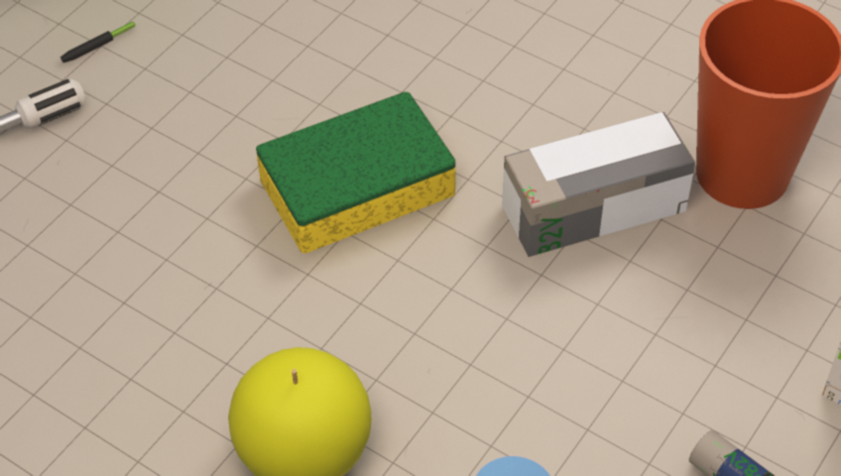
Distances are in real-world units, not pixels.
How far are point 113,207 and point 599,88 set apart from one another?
31.3cm

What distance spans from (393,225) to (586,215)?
11.5 cm

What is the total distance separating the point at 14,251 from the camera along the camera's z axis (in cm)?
91.0

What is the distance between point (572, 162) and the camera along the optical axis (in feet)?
2.917

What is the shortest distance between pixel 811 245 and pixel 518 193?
176 millimetres

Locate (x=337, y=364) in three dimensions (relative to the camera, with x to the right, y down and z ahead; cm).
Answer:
(-4.2, 6.4, 78.9)

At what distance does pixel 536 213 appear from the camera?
874 mm

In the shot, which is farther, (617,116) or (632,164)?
(617,116)

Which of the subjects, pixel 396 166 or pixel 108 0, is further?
pixel 108 0

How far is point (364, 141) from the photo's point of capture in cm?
91.9

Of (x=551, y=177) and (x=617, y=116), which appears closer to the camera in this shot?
(x=551, y=177)

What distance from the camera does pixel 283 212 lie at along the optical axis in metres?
0.911

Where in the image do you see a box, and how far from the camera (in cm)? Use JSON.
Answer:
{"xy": [596, 183], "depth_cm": 87.9}

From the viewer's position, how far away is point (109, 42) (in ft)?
3.333

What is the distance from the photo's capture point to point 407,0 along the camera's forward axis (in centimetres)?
104.1

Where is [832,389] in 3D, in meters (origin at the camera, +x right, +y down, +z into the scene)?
(0.221, 0.081, 0.834)

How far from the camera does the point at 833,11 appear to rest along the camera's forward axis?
103.1 centimetres

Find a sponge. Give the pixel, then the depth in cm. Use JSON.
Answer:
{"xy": [356, 171], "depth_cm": 90.5}

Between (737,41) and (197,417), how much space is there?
0.375 meters
